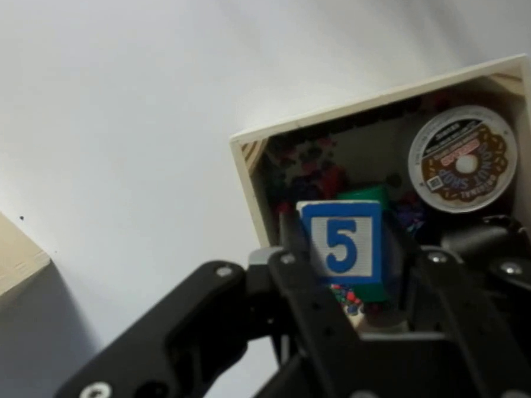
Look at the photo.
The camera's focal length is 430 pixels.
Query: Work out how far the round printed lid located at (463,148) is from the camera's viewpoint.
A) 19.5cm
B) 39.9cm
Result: A
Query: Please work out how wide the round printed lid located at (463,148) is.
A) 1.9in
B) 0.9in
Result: A
